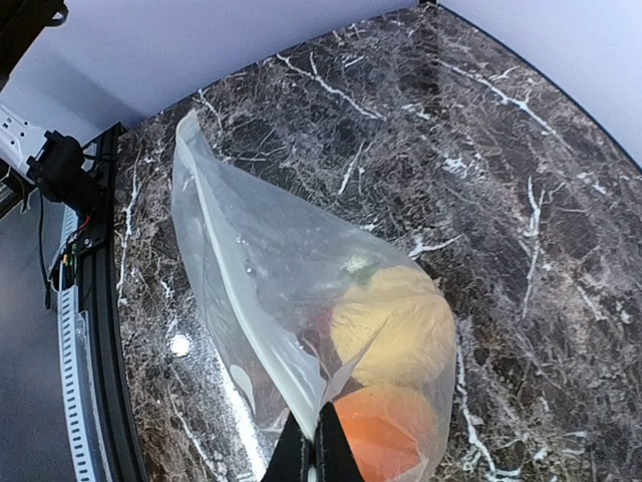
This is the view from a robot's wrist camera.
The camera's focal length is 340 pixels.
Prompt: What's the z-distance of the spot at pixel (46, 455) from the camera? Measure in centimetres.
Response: 31.5 centimetres.

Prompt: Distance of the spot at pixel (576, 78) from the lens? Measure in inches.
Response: 14.5 inches.

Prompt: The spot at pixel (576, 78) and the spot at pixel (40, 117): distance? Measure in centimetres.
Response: 96.9 centimetres.

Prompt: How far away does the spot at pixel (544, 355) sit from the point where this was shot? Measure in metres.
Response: 0.258 metres.

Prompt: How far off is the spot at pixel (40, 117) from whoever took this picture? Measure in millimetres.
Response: 525 millimetres.

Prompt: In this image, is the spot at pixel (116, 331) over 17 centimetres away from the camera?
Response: Yep.

